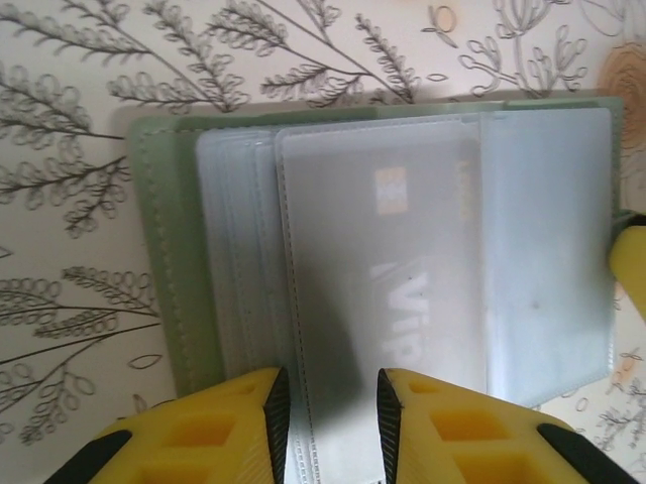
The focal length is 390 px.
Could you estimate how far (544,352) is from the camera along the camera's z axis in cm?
13.3

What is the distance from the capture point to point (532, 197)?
0.12 meters

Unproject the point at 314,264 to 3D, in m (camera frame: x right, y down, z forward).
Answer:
(-0.003, 0.005, 0.094)

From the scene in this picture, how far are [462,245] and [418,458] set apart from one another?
65 millimetres

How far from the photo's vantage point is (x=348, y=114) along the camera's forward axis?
10.0cm

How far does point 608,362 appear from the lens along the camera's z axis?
5.89 inches

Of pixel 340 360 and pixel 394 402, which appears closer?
pixel 394 402

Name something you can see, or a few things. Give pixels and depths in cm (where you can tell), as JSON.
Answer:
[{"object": "credit card", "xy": [404, 262], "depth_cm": 10.3}, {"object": "clear sleeve", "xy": [302, 201]}]

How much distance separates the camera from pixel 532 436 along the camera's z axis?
0.199 ft

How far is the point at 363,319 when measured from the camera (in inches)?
3.95

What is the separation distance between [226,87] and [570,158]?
109 mm

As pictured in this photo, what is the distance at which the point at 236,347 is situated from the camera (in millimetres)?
92

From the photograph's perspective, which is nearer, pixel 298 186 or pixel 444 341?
pixel 298 186

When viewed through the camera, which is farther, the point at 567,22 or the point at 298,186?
the point at 567,22

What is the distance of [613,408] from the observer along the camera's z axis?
6.67 inches

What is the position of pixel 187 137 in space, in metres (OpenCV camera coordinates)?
(-0.030, -0.023, 0.085)

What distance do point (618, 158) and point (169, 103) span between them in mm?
151

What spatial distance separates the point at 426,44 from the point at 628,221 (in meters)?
0.10
